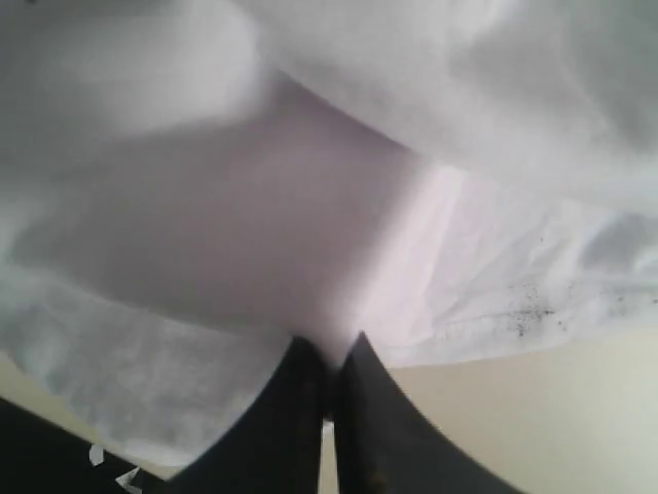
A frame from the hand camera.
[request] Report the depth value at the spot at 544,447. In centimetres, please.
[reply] 22.3 centimetres
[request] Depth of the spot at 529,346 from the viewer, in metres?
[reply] 0.198 metres
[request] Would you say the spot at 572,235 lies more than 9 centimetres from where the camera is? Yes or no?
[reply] yes
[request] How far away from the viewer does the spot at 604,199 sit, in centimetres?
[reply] 17.6 centimetres
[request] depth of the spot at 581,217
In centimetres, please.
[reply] 18.3 centimetres
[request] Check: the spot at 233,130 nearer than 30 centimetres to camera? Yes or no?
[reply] yes
